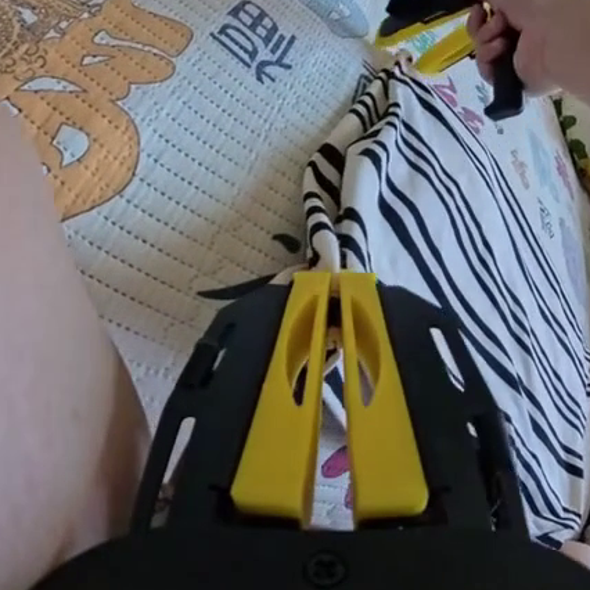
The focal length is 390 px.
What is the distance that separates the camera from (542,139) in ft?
2.73

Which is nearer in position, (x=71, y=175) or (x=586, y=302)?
(x=71, y=175)

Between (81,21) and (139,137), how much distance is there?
0.10m

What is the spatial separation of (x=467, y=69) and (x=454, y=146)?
0.32 m

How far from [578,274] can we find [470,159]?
58.2 cm

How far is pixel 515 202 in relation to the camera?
557 mm

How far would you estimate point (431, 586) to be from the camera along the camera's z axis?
0.148ft

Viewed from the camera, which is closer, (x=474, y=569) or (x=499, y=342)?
(x=474, y=569)

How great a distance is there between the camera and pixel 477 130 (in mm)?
537

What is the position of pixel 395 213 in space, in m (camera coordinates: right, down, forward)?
(0.088, -0.071, 0.330)

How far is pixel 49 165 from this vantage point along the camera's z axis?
192 mm

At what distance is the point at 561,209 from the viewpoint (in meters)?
0.78

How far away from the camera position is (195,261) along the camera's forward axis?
247mm

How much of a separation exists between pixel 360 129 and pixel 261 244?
16.7 centimetres

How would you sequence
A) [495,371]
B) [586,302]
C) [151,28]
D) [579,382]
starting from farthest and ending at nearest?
[586,302]
[579,382]
[495,371]
[151,28]

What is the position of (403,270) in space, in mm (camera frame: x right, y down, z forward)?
(94, -20, 329)

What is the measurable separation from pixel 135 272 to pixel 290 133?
0.570ft

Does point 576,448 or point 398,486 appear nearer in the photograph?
point 398,486

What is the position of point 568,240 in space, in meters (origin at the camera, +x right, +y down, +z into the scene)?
(0.638, -0.120, 0.765)

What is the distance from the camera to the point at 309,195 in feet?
0.96

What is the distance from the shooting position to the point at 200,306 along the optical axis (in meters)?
0.24

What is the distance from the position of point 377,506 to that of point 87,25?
318 millimetres

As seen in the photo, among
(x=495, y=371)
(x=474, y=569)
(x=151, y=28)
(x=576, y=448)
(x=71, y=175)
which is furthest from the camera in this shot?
(x=576, y=448)
